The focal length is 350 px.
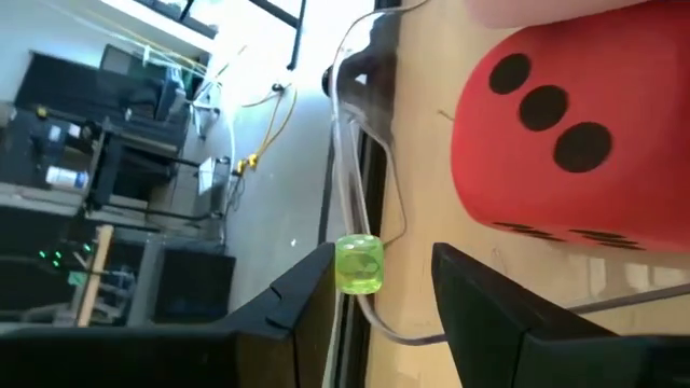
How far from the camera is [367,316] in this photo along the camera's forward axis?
0.902ft

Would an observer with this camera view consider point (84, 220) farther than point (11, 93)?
No

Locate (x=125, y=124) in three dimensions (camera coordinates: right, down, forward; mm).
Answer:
(-2351, -768, 3652)

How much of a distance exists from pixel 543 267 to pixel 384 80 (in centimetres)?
21.1

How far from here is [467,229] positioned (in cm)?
24.2

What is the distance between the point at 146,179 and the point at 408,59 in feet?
13.073

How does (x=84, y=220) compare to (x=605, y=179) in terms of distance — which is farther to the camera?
(x=84, y=220)

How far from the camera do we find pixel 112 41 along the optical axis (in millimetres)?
3602

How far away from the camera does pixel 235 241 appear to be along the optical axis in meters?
2.638

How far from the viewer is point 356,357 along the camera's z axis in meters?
0.279

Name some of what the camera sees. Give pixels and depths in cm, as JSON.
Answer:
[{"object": "red die", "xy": [588, 140], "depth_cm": 11.3}, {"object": "green bead", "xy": [359, 264], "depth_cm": 10.7}]

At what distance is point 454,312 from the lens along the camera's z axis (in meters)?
0.087

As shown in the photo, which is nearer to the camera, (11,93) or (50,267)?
(50,267)

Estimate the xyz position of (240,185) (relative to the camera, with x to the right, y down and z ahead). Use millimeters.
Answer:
(-866, -91, 2816)

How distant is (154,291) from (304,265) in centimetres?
253.8

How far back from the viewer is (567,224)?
12.3 cm

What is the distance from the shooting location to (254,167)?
2.695 meters

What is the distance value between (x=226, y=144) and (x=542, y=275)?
338.0cm
